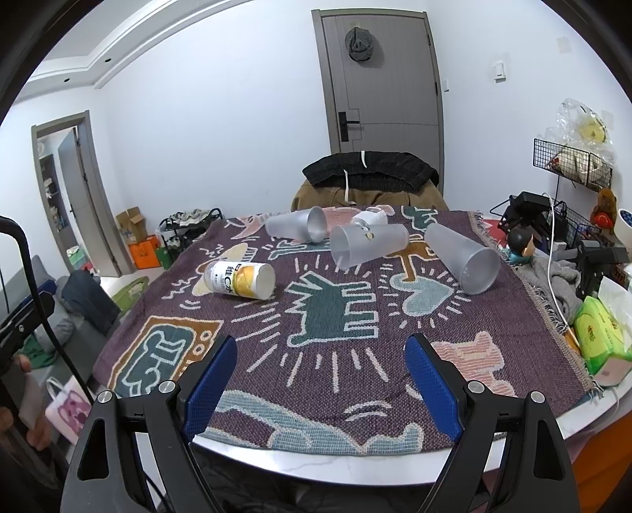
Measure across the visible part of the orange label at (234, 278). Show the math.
True span ≈ 5.6 cm
Edge pixels: (233, 294), (237, 262)
Span in the image = sqrt((237 - 233)^2 + (294 - 262)^2) = 32 px
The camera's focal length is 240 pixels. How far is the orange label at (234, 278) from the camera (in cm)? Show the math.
Distance from the camera = focal length * true span / span in the image = 240 * 5.6 / 32 = 42.0 cm
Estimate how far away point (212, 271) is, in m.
0.415
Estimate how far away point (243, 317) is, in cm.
38.5
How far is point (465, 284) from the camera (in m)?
0.347
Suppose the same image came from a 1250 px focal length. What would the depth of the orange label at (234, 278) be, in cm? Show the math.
Distance from the camera = focal length * true span / span in the image = 1250 * 5.6 / 32 = 218.8 cm
